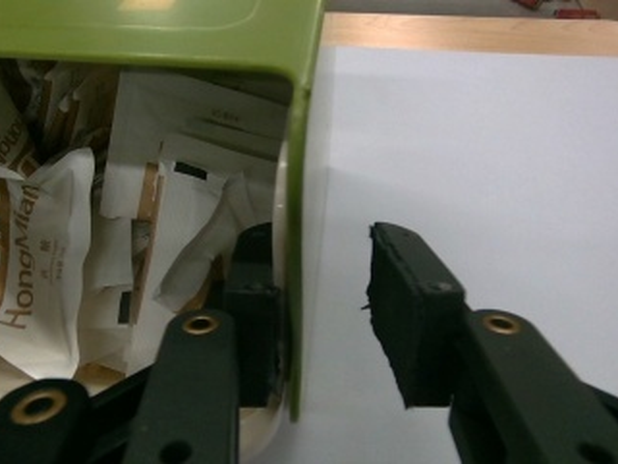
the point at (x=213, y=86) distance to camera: 5.1 in
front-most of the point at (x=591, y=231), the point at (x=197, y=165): The point at (x=197, y=165)
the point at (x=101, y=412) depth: 2.4 in
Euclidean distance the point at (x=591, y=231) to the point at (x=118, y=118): 8.2 in
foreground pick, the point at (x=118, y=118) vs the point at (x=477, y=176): The point at (x=118, y=118)
